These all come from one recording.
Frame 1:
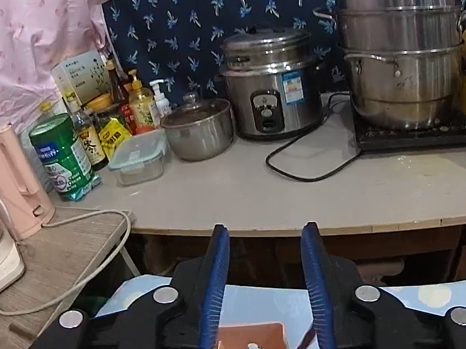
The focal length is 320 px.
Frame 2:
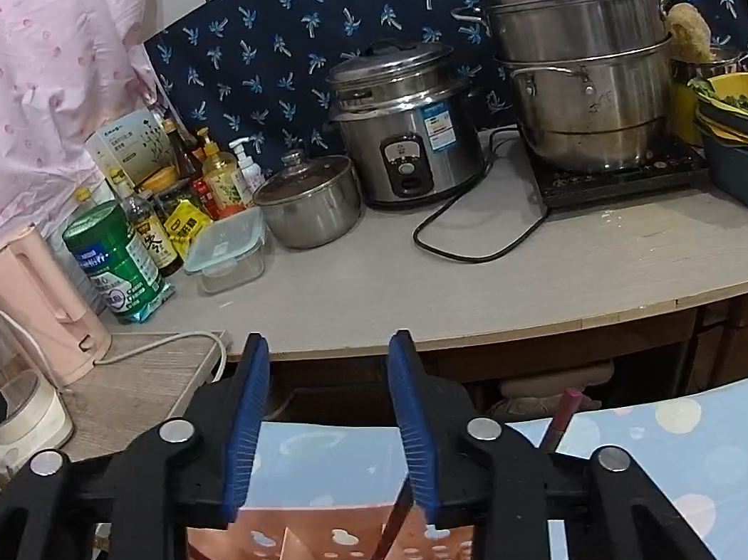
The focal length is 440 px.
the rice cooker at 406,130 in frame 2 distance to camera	68.2cm
